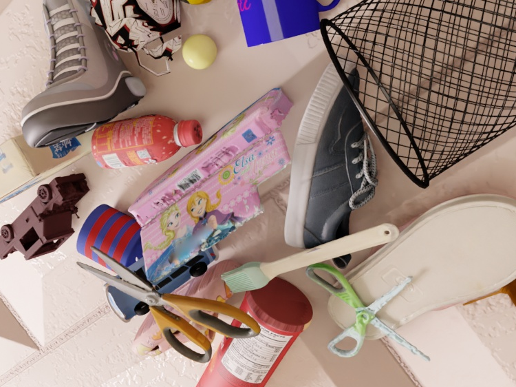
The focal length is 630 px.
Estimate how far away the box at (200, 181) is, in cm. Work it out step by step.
Opposite edges: (137, 221), (291, 102)
Real size across the view ≈ 22.1 cm
Size in the image = √((291 - 137)² + (221 - 102)²) = 195 px
Depth = focal length · real size / size in the image = 630 · 22.1 / 195 = 71.4 cm
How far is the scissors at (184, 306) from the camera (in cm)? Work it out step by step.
Opposite edges: (78, 263), (254, 336)
Real size across the view ≈ 21.9 cm
Size in the image = √((254 - 78)² + (336 - 263)²) = 191 px
Depth = focal length · real size / size in the image = 630 · 21.9 / 191 = 72.2 cm
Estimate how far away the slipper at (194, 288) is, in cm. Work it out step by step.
Opposite edges: (134, 337), (241, 264)
Real size across the view ≈ 16.8 cm
Size in the image = √((241 - 134)² + (337 - 264)²) = 130 px
Depth = focal length · real size / size in the image = 630 · 16.8 / 130 = 81.4 cm
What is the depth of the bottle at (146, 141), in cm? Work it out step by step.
Opposite edges: (90, 148), (202, 131)
Real size across the view ≈ 13.9 cm
Size in the image = √((202 - 90)² + (148 - 131)²) = 113 px
Depth = focal length · real size / size in the image = 630 · 13.9 / 113 = 77.5 cm
